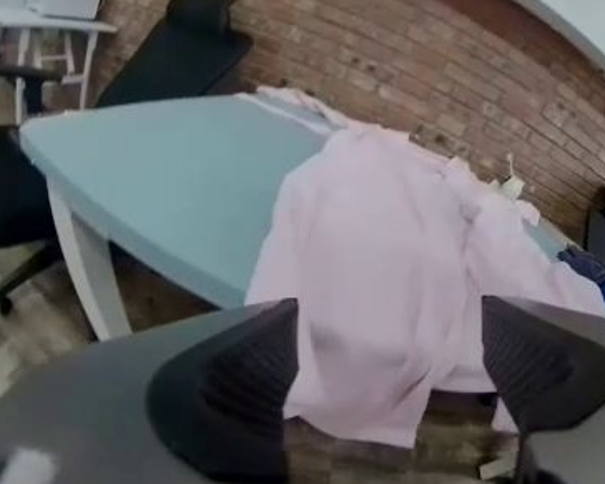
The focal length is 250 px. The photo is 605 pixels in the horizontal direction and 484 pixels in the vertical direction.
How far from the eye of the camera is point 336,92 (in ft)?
2.549

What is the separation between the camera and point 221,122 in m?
0.400

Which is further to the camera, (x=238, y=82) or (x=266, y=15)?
(x=238, y=82)

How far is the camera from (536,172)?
0.674 meters

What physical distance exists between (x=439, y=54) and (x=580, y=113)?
2.143ft

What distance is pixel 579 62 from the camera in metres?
0.386

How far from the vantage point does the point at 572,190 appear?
2.126 ft

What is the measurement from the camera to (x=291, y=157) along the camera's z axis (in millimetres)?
389

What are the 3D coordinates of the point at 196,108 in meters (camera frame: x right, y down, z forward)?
(-0.196, -0.217, 0.408)

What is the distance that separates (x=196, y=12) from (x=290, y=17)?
1.047 feet

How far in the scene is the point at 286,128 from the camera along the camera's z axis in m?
0.485

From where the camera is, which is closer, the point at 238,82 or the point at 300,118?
the point at 300,118

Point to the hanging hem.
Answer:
(374, 306)

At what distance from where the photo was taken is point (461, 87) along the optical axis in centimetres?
62.4

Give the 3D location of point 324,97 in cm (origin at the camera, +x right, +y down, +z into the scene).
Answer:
(5.5, -50.5, 79.9)

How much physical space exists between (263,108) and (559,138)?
3.515 ft

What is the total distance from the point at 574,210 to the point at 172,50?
5.729 ft
